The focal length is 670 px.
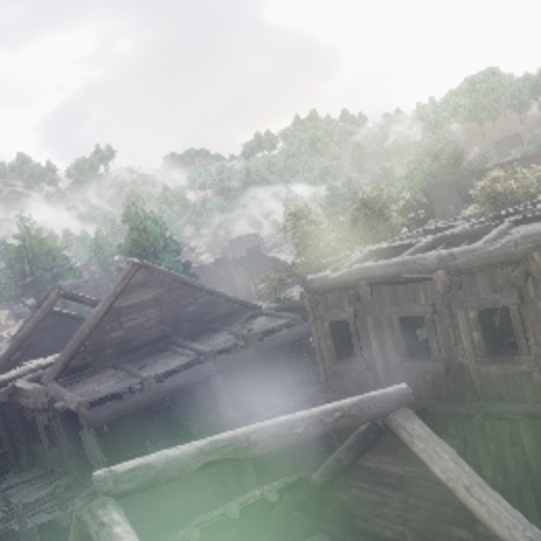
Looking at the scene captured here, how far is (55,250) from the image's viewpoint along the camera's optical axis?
159 ft

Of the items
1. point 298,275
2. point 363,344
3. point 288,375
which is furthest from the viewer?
point 298,275

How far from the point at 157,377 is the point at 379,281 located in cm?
996

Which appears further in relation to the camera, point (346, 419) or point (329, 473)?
point (329, 473)

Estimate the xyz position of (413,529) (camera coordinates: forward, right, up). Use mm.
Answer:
(10457, 2336, -4254)

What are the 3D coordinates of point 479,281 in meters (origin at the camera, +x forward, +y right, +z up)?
(11.70, 3.75, -0.26)

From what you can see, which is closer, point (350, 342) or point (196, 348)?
point (350, 342)

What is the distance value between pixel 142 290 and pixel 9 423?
850 cm

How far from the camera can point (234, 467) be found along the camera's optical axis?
2433cm

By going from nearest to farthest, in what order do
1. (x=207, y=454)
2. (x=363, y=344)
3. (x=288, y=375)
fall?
(x=207, y=454)
(x=363, y=344)
(x=288, y=375)

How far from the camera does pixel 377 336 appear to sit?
1431cm

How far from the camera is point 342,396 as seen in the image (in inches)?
615

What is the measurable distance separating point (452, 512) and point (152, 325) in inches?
625

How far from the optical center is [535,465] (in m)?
11.4

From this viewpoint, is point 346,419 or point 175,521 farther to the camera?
point 175,521

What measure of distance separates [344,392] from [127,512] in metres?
10.2

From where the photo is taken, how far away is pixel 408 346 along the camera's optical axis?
13661 millimetres

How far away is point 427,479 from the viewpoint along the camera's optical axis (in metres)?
10.00

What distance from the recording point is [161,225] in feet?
144

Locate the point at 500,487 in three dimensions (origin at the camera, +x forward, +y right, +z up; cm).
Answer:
(1221, 440, -419)

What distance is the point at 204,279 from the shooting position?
68503mm

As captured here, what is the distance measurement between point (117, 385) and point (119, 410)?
94cm

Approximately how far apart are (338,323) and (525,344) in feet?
17.6
